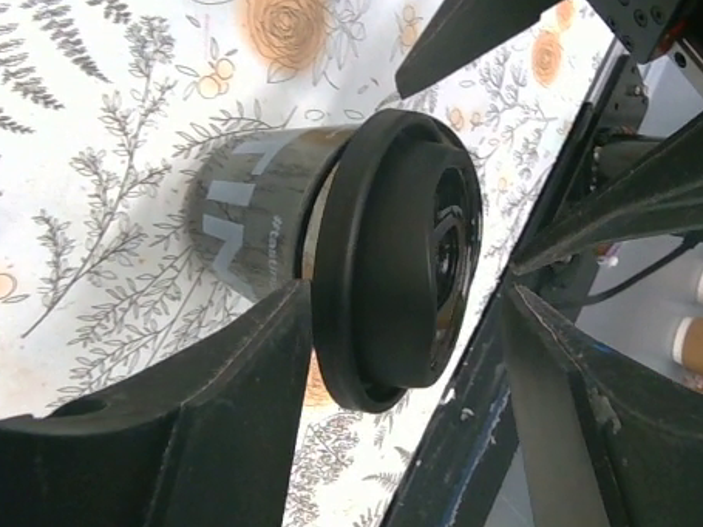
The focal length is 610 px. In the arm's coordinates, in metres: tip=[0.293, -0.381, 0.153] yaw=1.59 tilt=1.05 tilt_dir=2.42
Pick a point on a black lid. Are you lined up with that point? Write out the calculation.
Black lid: at (399, 232)
Spot straight below the gripper: (370, 287)
Gap right in the picture ≈ 0.007 m
Gap up in the picture ≈ 0.014 m
Picture right, in the arm's axes = (cos(yaw), sin(yaw)) = (cos(1.59), sin(1.59)) = (-0.019, 1.000)
Picture up, in the arm's axes = (-sin(yaw), cos(yaw)) = (-1.000, -0.019)
Move = gap right * picture right + gap up * picture up = 0.007 * (-0.019, 1.000) + 0.014 * (-1.000, -0.019) = (-0.014, 0.007) m
Target = tip + move = (0.293, -0.381) + (-0.014, 0.007) = (0.279, -0.374) m
Distance to move = sqrt((-0.014)^2 + 0.007^2) = 0.016 m
Lined up (within 0.02 m)? 0.016 < 0.02, so yes
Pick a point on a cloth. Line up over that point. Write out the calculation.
Cloth: at (141, 8)
Spot straight below the gripper: (370, 287)
Gap right in the picture ≈ 0.001 m
Gap up in the picture ≈ 0.082 m
Picture right, in the arm's axes = (cos(yaw), sin(yaw)) = (cos(1.59), sin(1.59)) = (-0.019, 1.000)
Picture up, in the arm's axes = (-sin(yaw), cos(yaw)) = (-1.000, -0.019)
Move = gap right * picture right + gap up * picture up = 0.001 * (-0.019, 1.000) + 0.082 * (-1.000, -0.019) = (-0.082, -0.001) m
Target = tip + move = (0.293, -0.381) + (-0.082, -0.001) = (0.211, -0.382) m
Distance to move = sqrt((-0.082)^2 + (-0.001)^2) = 0.082 m
Lined up already (within 0.02 m)? 0.082 >= 0.02, so no
